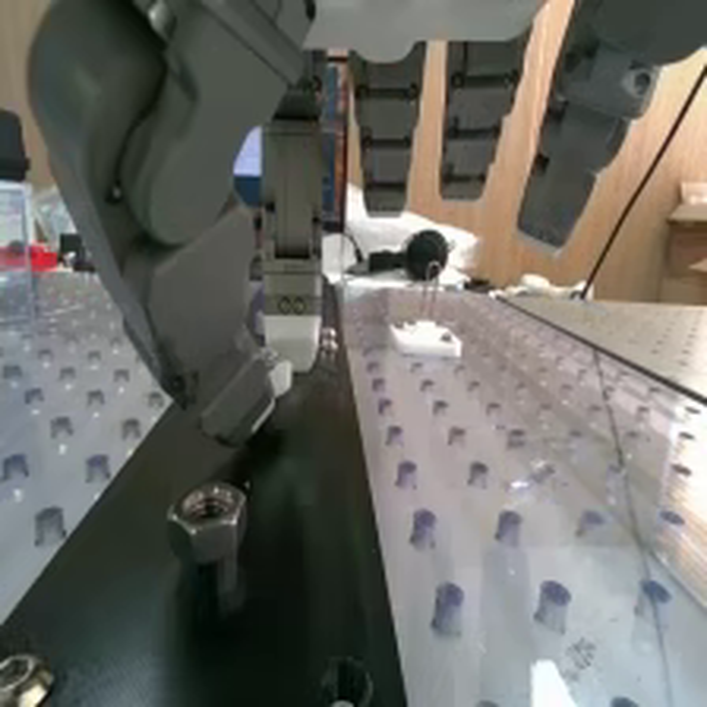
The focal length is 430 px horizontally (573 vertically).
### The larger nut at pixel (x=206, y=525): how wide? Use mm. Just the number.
13

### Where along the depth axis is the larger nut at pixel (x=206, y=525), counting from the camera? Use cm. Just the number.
7.5

